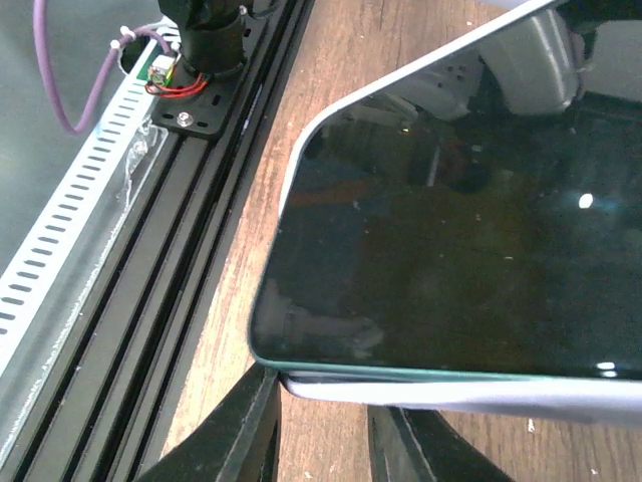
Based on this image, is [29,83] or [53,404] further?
[29,83]

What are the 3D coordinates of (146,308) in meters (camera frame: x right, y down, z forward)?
(-0.139, 0.055, 0.314)

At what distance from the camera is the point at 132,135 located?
38.0 cm

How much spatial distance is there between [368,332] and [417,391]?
1.5 centimetres

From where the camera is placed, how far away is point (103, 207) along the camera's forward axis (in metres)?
0.34

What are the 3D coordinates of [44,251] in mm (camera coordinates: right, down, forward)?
(-228, 9, 322)

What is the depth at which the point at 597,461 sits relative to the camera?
0.984 ft

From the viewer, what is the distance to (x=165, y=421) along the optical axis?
0.28m

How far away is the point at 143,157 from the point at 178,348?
186mm

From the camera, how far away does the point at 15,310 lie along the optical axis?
0.30 metres

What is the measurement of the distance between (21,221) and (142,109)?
0.15 m

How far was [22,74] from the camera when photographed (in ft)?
1.31

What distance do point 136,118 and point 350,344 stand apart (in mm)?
391

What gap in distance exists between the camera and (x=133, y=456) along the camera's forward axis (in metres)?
0.27

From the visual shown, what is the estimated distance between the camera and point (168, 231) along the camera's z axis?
1.128 ft

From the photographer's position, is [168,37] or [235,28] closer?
[235,28]

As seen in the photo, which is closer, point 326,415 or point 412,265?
point 412,265

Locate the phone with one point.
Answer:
(451, 250)
